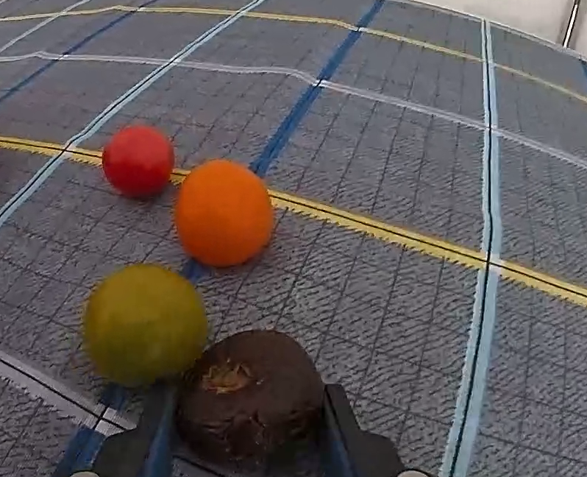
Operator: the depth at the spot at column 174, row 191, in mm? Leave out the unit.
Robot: 190
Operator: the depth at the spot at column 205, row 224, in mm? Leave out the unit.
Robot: 147
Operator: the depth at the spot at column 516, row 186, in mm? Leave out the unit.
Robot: 205
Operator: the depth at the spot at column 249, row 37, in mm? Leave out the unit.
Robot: 314
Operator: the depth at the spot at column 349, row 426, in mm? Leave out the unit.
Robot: 95
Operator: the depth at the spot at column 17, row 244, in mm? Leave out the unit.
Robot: 167
